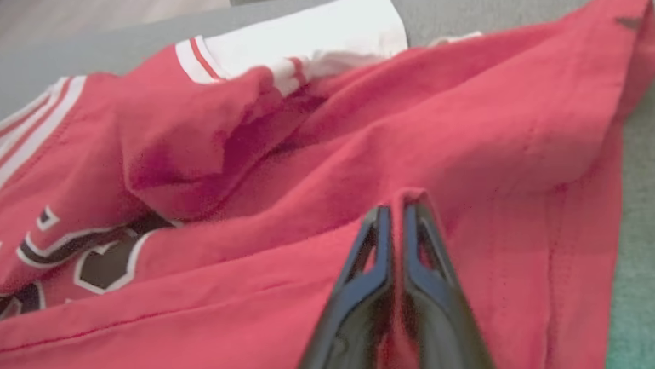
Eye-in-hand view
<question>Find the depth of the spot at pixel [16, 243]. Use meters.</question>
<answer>0.165 metres.</answer>
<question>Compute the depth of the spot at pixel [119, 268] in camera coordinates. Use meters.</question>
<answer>0.149 metres.</answer>
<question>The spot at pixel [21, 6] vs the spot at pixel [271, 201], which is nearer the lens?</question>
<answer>The spot at pixel [271, 201].</answer>
